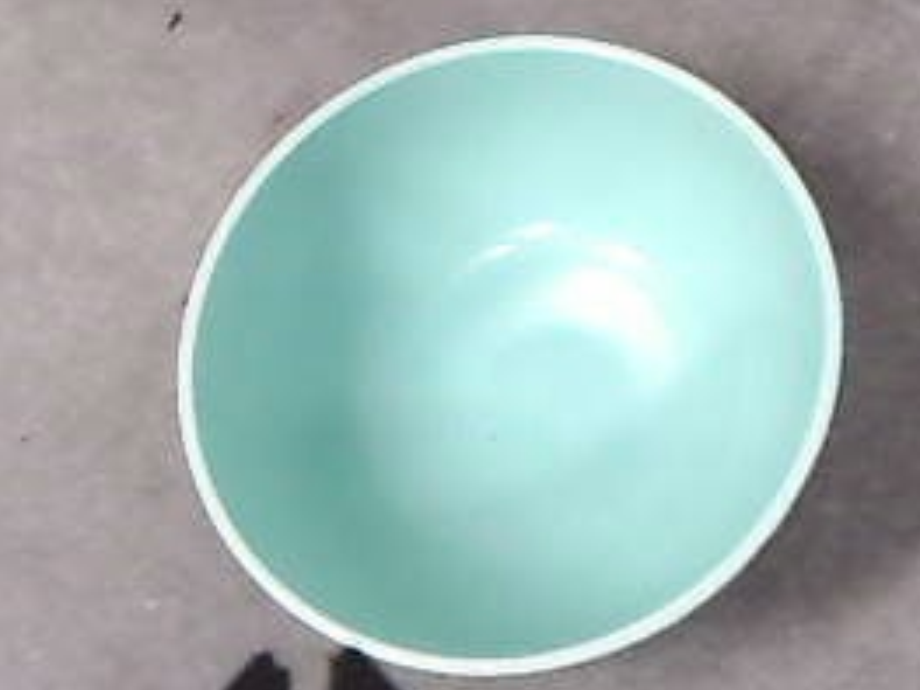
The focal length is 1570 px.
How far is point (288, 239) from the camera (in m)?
0.31
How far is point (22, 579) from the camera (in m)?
0.36
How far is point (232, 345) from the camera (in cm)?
30.2
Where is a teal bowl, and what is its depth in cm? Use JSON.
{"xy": [508, 337], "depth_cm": 32.9}
